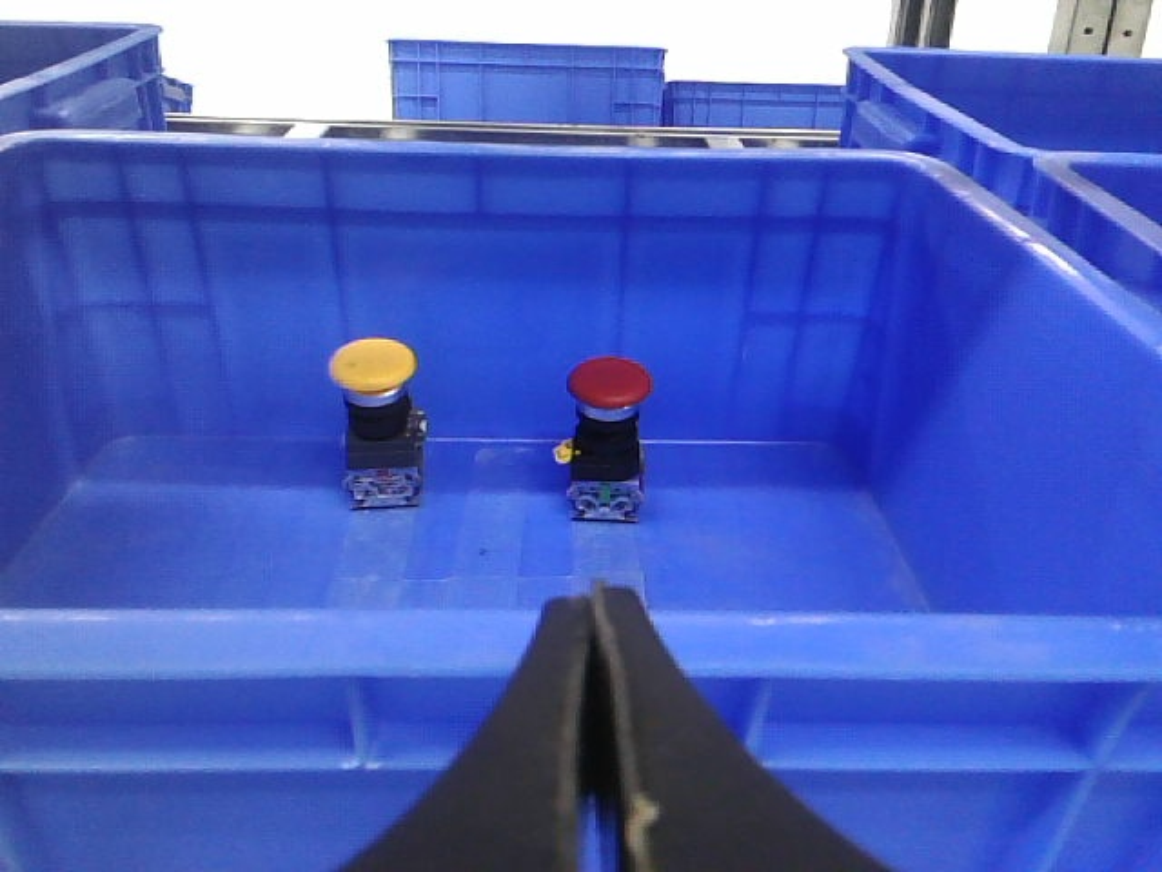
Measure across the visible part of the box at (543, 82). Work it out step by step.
Real size ≈ 41.7 cm
Edges: (393, 79), (662, 86)
Size in the image = √((662 − 393)² + (86 − 79)²) = 269 px
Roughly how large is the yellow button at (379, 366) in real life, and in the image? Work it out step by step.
Real size ≈ 3.7 cm
Edges: (331, 366), (416, 366)
Size in the image = 416 − 331 = 85 px
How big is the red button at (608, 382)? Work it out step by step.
Real size ≈ 3.7 cm
Edges: (569, 382), (650, 382)
Size in the image = 650 − 569 = 81 px
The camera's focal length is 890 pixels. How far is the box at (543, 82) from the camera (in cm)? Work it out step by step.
Depth = focal length × real size / size in the image = 890 × 41.7 / 269 = 138.0 cm
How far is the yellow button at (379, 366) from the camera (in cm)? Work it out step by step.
Depth = focal length × real size / size in the image = 890 × 3.7 / 85 = 38.7 cm
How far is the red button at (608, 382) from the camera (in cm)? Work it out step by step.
Depth = focal length × real size / size in the image = 890 × 3.7 / 81 = 40.7 cm
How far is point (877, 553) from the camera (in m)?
0.420
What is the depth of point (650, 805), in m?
0.069
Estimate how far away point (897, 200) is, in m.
0.423
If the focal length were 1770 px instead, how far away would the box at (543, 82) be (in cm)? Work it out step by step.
Depth = focal length × real size / size in the image = 1770 × 41.7 / 269 = 274.4 cm
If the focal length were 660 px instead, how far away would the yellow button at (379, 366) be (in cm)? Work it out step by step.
Depth = focal length × real size / size in the image = 660 × 3.7 / 85 = 28.7 cm
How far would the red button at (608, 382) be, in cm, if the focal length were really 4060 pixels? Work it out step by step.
Depth = focal length × real size / size in the image = 4060 × 3.7 / 81 = 185.5 cm
